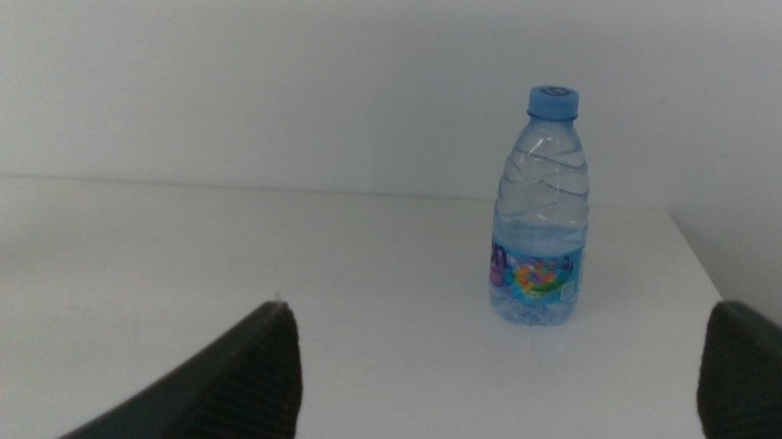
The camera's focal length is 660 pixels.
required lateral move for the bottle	right
